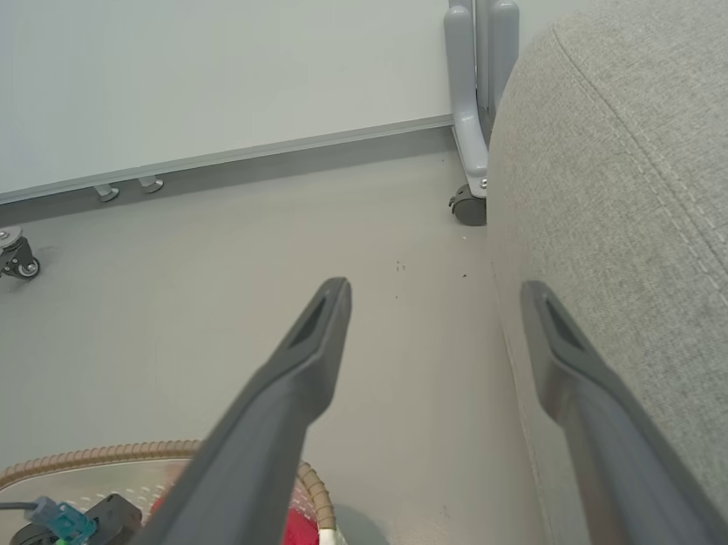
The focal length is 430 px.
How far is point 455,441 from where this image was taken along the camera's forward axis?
41.8 centimetres

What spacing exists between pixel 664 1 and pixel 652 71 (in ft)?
0.23

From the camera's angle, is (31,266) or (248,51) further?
(31,266)

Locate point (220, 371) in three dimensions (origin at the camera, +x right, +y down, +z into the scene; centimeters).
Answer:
(-17.0, 11.9, 54.2)

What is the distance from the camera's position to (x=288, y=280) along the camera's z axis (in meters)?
0.61

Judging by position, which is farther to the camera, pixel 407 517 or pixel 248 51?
pixel 248 51

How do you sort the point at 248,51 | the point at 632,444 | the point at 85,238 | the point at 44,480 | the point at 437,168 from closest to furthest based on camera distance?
the point at 632,444 → the point at 44,480 → the point at 248,51 → the point at 437,168 → the point at 85,238

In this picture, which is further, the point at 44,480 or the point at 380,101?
the point at 380,101

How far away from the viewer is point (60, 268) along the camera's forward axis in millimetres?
751

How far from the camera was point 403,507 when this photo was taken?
39.4 centimetres

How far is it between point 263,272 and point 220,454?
1.906ft

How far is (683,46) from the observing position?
17.2 cm

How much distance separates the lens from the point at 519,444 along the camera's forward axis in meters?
0.40

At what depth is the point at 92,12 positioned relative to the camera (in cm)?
57.9

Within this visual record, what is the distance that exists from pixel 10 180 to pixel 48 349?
0.34 metres

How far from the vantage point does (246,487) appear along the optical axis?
0.07 metres

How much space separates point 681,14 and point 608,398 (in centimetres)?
22.6

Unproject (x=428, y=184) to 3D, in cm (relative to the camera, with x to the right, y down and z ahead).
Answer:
(10.5, -14.3, 68.2)

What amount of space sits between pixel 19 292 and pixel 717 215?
898 millimetres

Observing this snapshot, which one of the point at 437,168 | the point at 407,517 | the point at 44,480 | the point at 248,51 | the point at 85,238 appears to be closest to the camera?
the point at 44,480

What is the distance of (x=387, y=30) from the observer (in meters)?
0.59

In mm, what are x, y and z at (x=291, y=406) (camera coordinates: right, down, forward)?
(-13, 24, 80)

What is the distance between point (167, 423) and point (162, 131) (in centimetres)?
45.2
